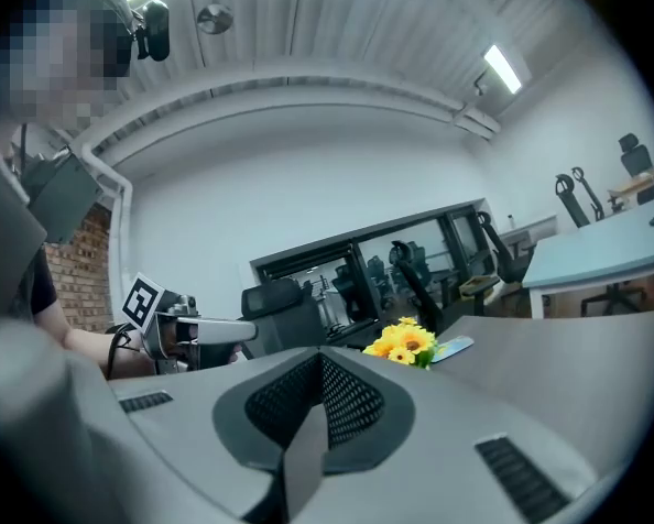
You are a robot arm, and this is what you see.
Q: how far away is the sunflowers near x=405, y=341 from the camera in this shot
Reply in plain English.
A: The depth of the sunflowers near x=405, y=341 is 28.5 centimetres.
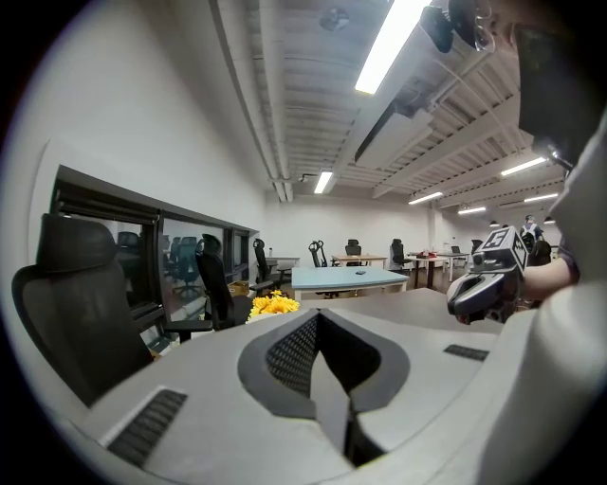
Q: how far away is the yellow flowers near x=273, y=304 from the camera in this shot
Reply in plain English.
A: The depth of the yellow flowers near x=273, y=304 is 41.7 centimetres.
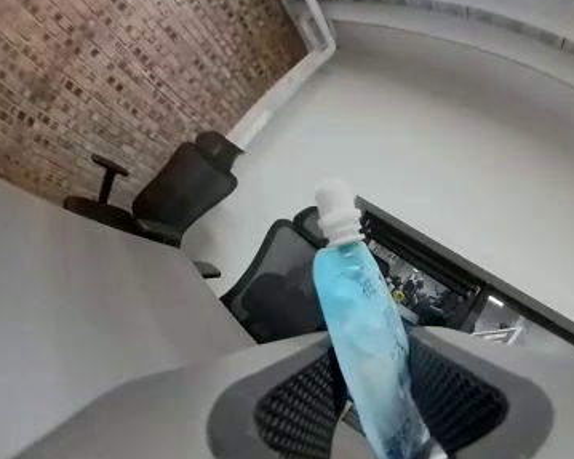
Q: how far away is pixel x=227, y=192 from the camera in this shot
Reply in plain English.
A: The depth of pixel x=227, y=192 is 137.1 centimetres.
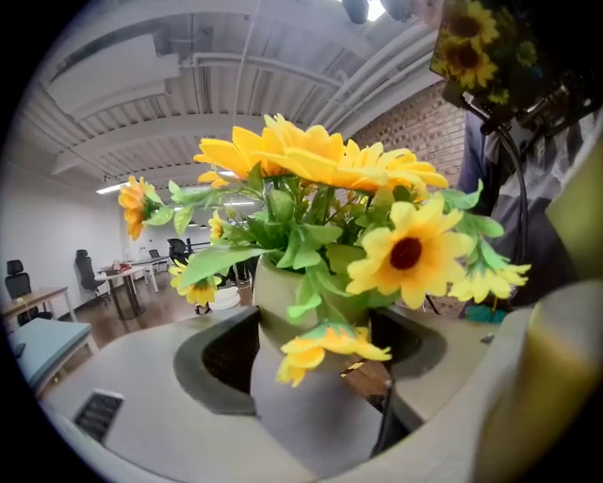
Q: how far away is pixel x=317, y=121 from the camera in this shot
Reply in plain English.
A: The depth of pixel x=317, y=121 is 157.2 centimetres.
